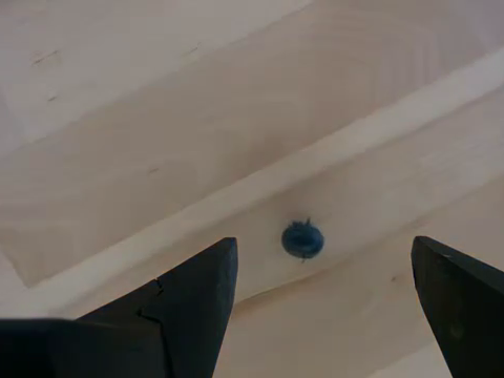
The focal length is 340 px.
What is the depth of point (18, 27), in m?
0.120
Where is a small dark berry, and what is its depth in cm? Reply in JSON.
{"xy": [302, 239], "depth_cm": 13.4}
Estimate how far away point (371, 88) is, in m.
0.135
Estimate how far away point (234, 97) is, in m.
0.129
